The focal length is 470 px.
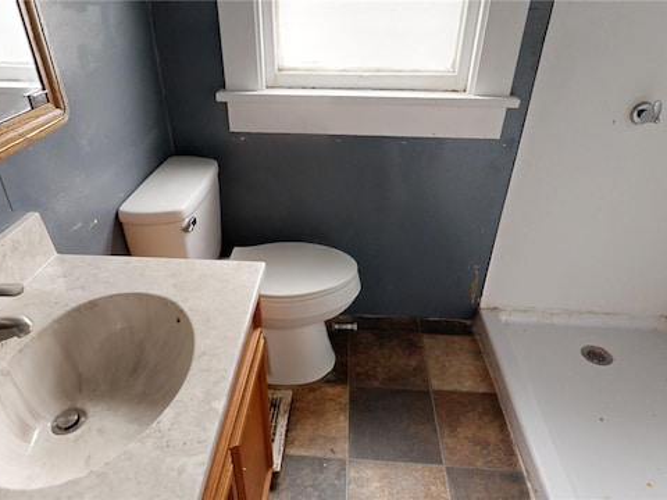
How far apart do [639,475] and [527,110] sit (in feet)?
3.86

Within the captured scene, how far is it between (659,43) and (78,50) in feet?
5.37

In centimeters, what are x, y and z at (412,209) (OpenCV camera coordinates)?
(29, -15, 177)

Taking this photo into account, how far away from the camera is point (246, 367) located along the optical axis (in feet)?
3.00

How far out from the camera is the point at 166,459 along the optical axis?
62 centimetres

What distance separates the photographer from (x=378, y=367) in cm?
184

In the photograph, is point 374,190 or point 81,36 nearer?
point 81,36

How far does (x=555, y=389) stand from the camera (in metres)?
1.73

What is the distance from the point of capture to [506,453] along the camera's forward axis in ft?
5.02

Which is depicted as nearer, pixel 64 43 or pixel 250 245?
pixel 64 43

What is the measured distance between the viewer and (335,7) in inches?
59.0

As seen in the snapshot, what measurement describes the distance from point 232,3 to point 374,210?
0.84 metres

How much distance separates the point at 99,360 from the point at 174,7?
1.13m

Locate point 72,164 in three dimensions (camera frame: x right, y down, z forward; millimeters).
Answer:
(-614, -201, 1086)

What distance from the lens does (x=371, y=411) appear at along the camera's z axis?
5.43 feet

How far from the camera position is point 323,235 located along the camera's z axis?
1.84 meters

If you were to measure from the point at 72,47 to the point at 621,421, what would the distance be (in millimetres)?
1965

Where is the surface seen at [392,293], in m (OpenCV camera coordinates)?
(0.24, 0.18, 1.99)

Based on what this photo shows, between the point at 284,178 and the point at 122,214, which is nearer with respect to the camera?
the point at 122,214

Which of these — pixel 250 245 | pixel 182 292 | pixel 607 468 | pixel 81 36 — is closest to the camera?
pixel 182 292

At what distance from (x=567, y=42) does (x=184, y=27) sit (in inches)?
46.8

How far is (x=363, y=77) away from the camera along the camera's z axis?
1.59 m

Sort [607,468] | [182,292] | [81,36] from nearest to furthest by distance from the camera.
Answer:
[182,292] → [81,36] → [607,468]
